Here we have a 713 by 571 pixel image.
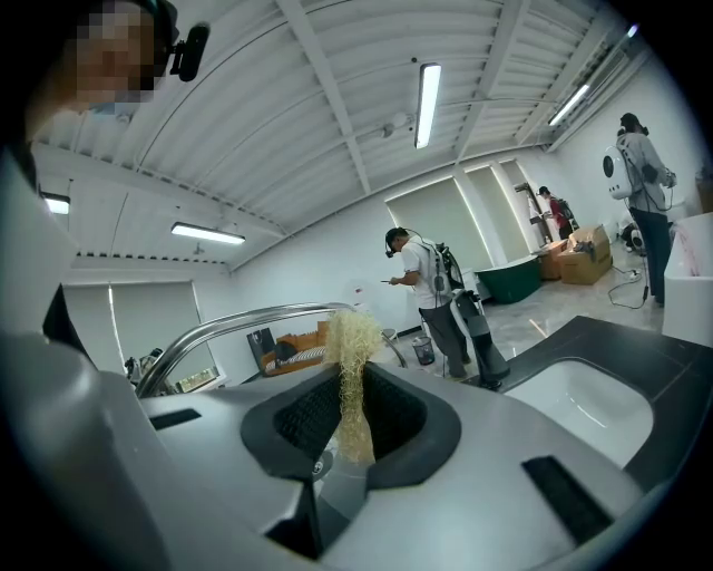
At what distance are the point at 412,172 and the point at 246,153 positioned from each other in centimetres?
266.3

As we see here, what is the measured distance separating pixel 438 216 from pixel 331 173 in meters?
2.066

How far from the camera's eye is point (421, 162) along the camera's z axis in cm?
263.5

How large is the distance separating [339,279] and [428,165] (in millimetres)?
2735

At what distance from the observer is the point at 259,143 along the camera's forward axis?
1.330 meters

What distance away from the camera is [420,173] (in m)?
2.688

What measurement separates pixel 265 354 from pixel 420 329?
3.231m

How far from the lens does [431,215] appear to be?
9.561 feet

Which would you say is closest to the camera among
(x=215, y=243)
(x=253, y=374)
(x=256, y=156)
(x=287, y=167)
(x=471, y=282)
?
(x=256, y=156)

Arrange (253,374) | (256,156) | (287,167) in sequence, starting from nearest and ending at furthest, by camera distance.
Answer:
(256,156) < (287,167) < (253,374)

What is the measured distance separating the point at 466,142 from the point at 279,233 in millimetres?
3759

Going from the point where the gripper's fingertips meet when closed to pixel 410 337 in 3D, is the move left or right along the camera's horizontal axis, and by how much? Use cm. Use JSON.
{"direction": "right", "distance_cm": 94.5}

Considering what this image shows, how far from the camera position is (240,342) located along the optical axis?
331.0 centimetres

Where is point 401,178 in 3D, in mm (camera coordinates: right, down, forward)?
(837, -1874, 2752)

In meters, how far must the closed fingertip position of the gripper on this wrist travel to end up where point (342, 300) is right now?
3.080

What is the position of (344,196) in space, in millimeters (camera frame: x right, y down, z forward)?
(-210, -1604, 2996)

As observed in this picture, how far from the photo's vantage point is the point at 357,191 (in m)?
2.939

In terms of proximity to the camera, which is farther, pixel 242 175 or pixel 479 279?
pixel 479 279

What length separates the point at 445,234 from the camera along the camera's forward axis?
286.4 cm

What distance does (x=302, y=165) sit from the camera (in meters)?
1.931

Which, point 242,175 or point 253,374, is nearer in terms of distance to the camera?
point 242,175

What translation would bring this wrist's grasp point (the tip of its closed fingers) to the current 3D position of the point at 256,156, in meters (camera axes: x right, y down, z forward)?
(-1.113, -1.463, 1.376)

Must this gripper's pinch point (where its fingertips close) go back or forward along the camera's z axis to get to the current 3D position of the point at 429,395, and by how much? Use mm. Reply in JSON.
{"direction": "back", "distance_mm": 40}

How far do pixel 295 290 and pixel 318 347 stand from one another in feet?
4.084

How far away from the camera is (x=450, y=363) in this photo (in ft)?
4.177

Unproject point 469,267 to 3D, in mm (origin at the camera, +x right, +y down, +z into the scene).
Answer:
(2113, -265, 2781)
